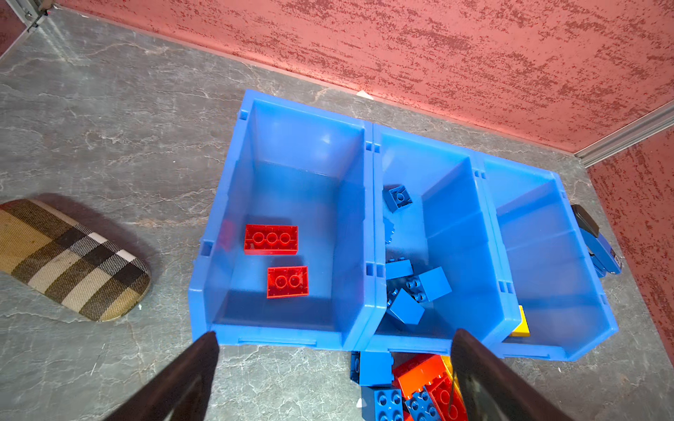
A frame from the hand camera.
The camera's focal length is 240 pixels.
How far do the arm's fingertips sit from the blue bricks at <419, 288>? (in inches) ~9.7 in
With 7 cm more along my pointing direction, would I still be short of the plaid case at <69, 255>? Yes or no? yes
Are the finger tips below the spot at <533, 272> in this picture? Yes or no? yes
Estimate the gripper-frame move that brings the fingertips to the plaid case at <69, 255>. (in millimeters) left: 254 mm / down: 52 mm / forward: 120 mm
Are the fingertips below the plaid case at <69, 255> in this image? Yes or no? yes
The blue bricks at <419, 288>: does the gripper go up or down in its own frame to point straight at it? down
